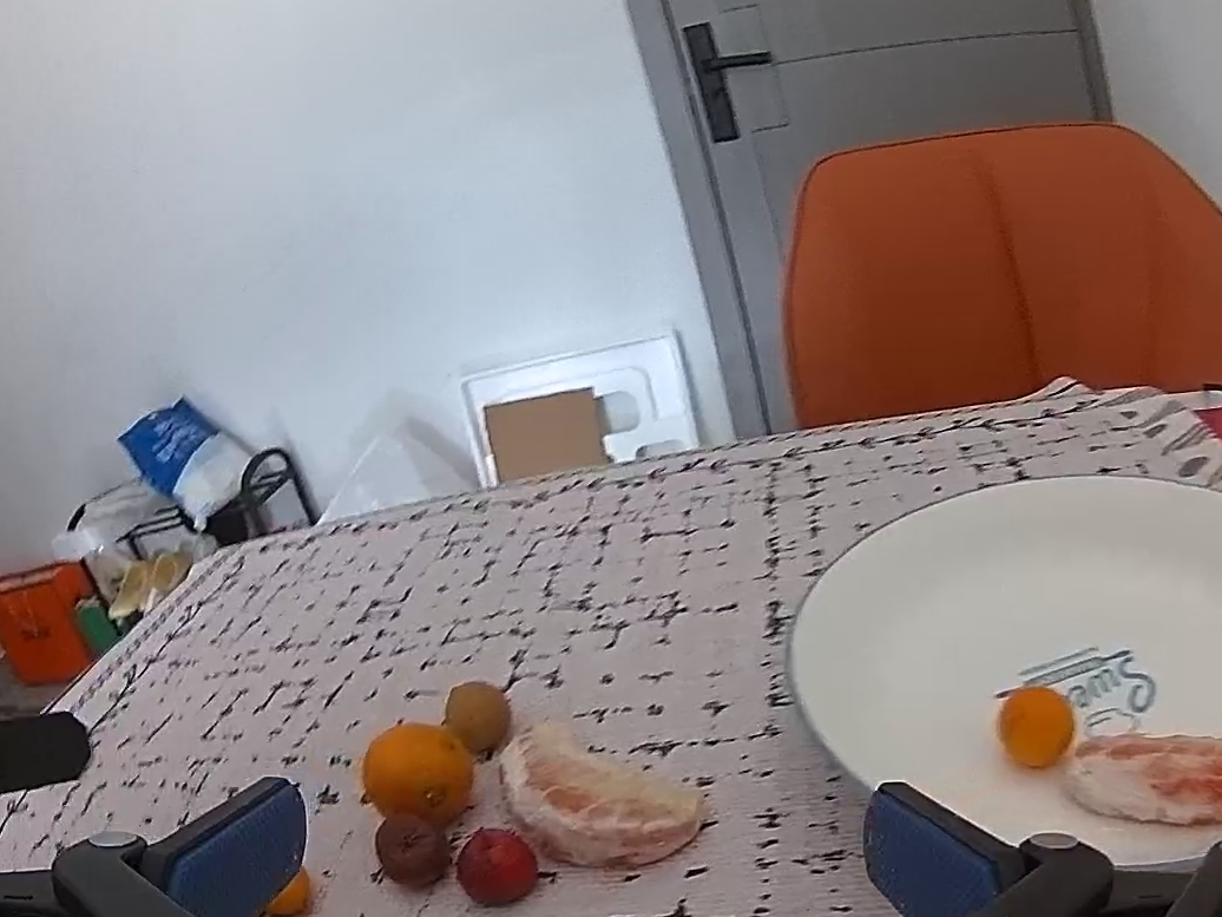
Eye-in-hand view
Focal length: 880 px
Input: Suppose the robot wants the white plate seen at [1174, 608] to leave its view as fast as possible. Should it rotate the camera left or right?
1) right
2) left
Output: 2
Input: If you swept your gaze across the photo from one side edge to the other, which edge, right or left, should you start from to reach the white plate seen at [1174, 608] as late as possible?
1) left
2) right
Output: 1
